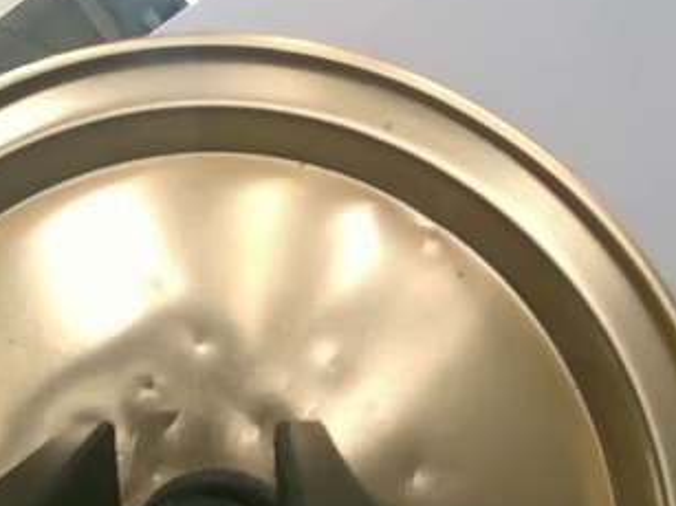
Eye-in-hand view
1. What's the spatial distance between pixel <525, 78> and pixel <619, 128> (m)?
Pixel <619, 128> lies at a distance from pixel <525, 78> of about 0.055 metres.
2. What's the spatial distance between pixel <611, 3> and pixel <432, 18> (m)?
Pixel <432, 18> lies at a distance from pixel <611, 3> of about 0.093 metres.
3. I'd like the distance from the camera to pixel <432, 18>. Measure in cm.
Pixel <432, 18> sits 47.1 centimetres from the camera.
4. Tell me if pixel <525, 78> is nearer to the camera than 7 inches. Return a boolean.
false
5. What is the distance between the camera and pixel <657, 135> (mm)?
Pixel <657, 135> is at a depth of 439 millimetres.
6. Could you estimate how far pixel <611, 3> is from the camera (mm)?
In camera coordinates, pixel <611, 3> has a depth of 460 millimetres.
